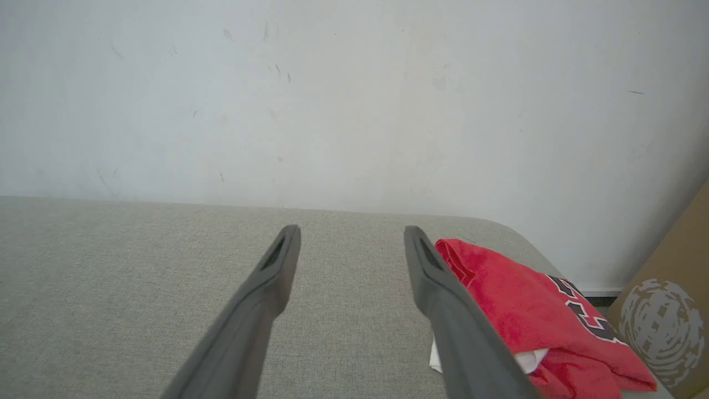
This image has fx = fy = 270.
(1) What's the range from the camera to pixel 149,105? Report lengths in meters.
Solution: 0.506 m
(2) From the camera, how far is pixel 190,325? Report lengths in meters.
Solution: 0.242 m
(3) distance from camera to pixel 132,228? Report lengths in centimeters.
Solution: 37.3 cm
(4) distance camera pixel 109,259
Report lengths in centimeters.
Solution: 30.8 cm
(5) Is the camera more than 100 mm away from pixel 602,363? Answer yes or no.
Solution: yes
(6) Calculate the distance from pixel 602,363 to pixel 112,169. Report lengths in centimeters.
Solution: 83.1 cm
